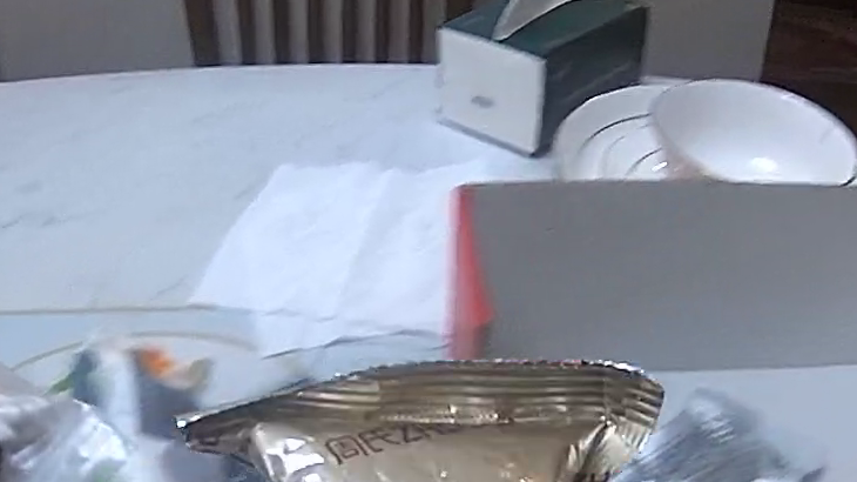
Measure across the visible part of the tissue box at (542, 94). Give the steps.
Real size ≈ 9.3 cm
Opposite edges: (542, 14), (542, 151)
Size in the image = 151 - 14 = 137 px
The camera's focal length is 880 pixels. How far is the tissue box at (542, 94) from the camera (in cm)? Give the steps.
Distance = focal length × real size / size in the image = 880 × 9.3 / 137 = 59.7 cm
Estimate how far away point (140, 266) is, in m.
0.49
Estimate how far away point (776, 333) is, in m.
0.41
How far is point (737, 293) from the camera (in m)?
0.39
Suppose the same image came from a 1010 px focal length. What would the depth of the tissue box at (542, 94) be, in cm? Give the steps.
Distance = focal length × real size / size in the image = 1010 × 9.3 / 137 = 68.6 cm
